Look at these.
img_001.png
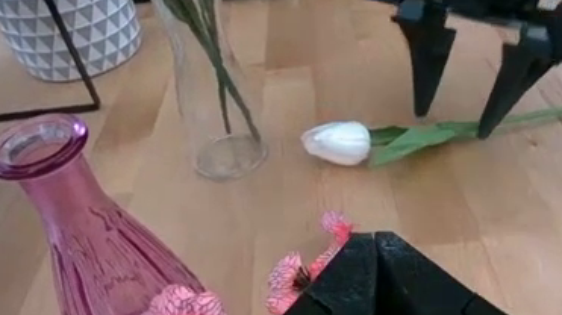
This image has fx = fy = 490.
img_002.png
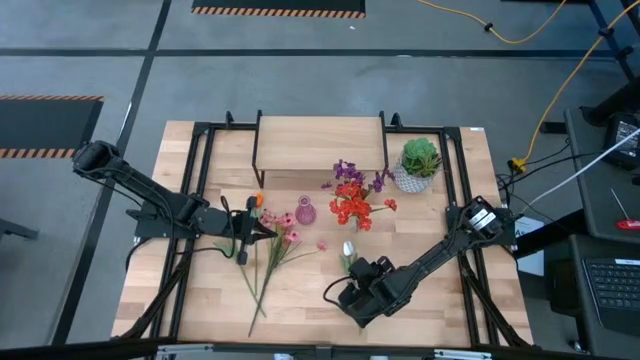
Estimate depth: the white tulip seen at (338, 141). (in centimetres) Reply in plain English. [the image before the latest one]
It's roughly 34.5 cm from the lens.

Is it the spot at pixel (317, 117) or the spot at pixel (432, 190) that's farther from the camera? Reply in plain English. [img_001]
The spot at pixel (317, 117) is deeper.

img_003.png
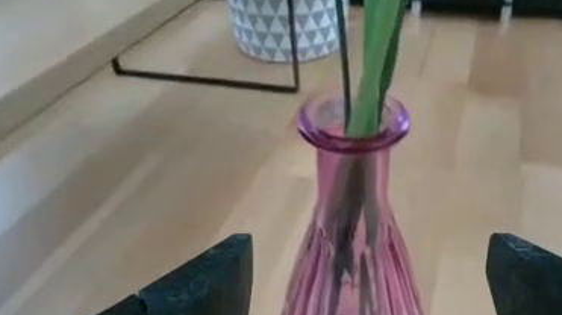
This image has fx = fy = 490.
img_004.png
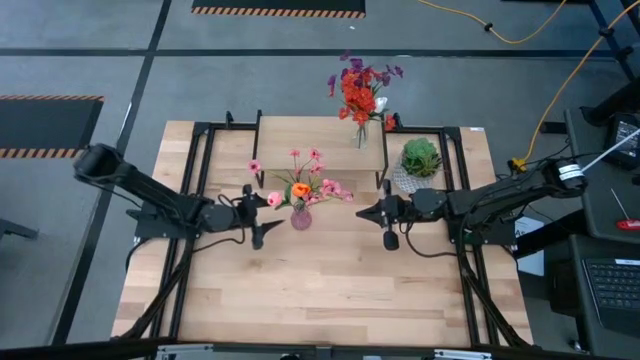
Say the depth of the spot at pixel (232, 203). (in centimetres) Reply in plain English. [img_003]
About 35.1 cm from the camera.

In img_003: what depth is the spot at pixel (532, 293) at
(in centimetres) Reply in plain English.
Maybe 8.3 cm.

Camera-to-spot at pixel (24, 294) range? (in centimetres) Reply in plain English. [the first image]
The depth is 31.6 cm.

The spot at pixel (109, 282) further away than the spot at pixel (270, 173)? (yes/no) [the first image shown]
No.

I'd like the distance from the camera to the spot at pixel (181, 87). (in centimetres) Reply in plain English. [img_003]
50.5 cm, roughly.

